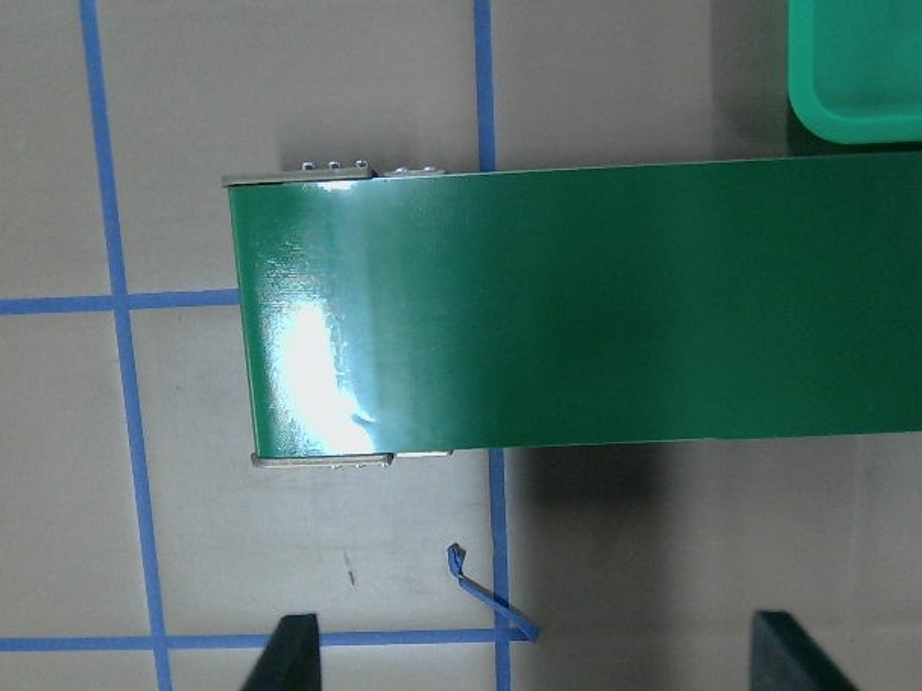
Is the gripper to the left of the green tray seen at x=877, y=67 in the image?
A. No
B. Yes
B
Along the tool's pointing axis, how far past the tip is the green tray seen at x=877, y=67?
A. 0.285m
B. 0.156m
A
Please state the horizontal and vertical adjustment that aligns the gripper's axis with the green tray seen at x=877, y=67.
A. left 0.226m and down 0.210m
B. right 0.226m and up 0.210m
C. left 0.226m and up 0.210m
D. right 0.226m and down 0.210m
B
